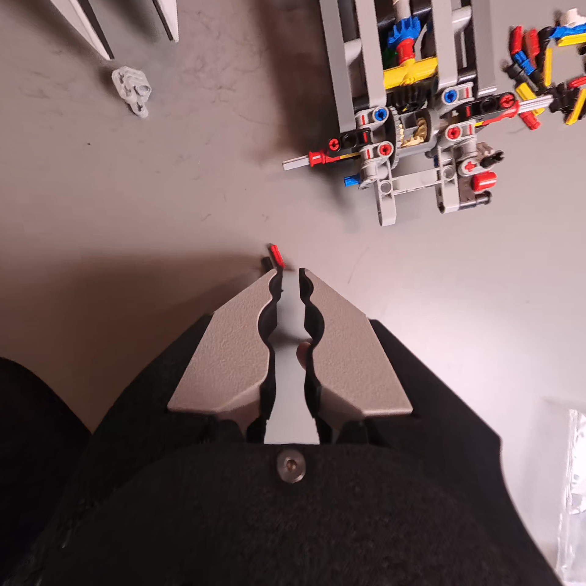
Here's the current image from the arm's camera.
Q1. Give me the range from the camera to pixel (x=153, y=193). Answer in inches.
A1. Roughly 5.9 inches.

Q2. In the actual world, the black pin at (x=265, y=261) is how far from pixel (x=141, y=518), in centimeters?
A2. Roughly 12.7 centimeters.

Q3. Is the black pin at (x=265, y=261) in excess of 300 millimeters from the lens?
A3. Nope.

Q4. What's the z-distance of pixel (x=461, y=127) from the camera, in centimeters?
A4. Roughly 11.7 centimeters.

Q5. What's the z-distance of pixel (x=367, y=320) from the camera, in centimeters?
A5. Roughly 9.4 centimeters.

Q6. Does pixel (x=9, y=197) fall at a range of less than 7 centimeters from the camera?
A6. Nope.

